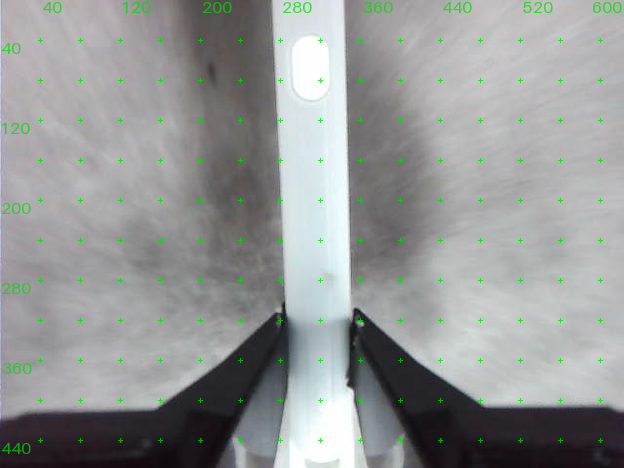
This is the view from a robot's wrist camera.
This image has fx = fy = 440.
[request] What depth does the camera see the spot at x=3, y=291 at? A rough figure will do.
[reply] approximately 149 millimeters
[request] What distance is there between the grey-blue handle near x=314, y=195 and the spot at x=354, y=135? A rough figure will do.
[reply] approximately 43 millimeters
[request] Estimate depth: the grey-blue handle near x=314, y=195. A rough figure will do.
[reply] approximately 112 millimeters
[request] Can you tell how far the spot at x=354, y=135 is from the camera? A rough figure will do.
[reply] approximately 146 millimeters
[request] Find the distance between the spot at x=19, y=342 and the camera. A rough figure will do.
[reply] approximately 150 millimeters
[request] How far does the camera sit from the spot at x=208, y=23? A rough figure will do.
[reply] approximately 141 millimeters
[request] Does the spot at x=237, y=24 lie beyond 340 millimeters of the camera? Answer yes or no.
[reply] no
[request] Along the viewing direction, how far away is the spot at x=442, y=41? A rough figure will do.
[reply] approximately 144 millimeters
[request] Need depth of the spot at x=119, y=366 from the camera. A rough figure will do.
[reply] approximately 151 millimeters
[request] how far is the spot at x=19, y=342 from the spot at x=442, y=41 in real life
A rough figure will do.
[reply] approximately 172 millimeters
